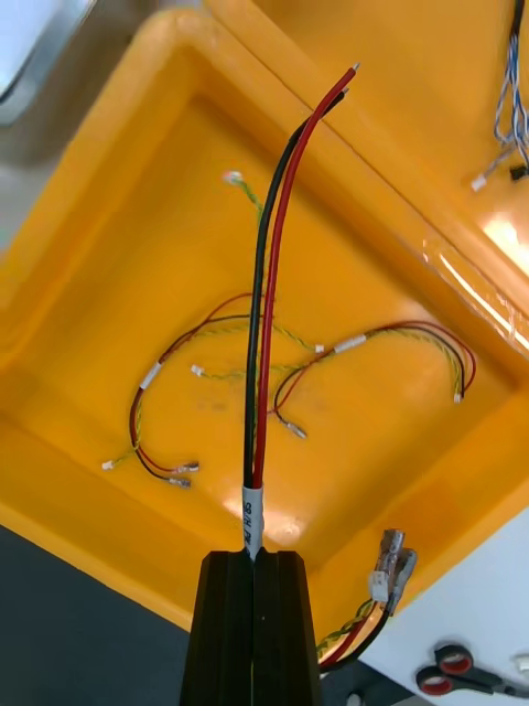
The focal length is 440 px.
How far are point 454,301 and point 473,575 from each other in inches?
10.91

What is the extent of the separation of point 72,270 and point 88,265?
0.038 ft

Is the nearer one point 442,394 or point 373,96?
point 373,96

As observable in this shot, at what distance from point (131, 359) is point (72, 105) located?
0.164 metres

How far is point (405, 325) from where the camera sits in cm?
30.5

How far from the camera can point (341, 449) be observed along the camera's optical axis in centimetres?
33.6

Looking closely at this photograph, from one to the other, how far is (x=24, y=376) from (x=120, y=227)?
5.16 inches

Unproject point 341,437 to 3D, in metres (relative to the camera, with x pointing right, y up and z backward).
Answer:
(0.066, -0.065, -0.333)

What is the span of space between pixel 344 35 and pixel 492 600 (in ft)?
1.531

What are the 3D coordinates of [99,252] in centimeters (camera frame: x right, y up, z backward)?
(-10.3, 6.7, -28.7)

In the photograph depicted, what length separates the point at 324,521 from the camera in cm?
35.9

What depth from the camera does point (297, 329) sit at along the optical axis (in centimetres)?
30.4

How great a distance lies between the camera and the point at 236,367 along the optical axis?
31.3cm

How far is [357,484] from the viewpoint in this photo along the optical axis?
1.139 feet

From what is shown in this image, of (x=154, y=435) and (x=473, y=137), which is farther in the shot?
(x=154, y=435)

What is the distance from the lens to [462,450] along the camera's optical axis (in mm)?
330

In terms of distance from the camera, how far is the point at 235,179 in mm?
273

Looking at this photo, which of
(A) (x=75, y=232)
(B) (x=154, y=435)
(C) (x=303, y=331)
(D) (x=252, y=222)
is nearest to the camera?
(A) (x=75, y=232)

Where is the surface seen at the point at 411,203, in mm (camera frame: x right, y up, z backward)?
(79, 75, -218)

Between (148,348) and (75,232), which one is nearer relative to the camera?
(75,232)

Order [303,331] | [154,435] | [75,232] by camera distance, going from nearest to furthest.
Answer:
[75,232] < [303,331] < [154,435]

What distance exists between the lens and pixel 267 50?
0.196 metres

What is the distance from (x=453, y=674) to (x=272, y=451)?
1.018 ft
